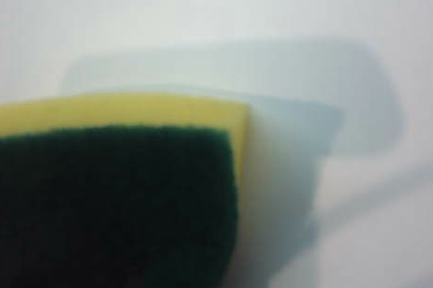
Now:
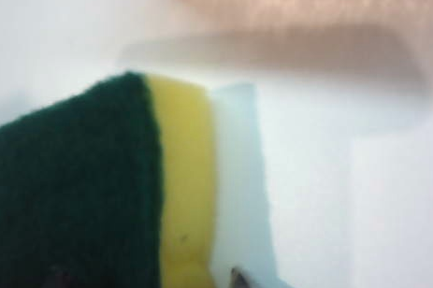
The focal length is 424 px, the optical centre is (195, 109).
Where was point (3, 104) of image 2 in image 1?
out of view
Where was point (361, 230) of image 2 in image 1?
out of view
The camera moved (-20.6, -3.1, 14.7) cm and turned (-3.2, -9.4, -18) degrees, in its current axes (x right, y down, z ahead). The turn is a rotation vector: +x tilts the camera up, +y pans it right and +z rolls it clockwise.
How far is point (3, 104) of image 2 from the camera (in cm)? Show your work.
Match in image 1: out of view, so can't triangulate
Depth ≈ 16.6 cm
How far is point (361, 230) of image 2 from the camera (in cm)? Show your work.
Match in image 1: out of view, so can't triangulate
Depth ≈ 8.4 cm
